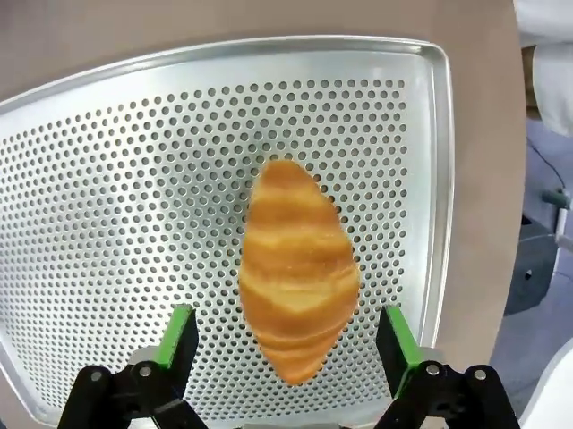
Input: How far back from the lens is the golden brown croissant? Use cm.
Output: 15.8 cm
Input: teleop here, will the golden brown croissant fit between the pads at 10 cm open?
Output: Yep
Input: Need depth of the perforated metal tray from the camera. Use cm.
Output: 18.5 cm
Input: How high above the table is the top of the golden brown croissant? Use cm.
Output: 5.2 cm
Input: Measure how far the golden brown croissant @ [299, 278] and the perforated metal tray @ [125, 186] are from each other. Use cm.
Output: 12.1 cm
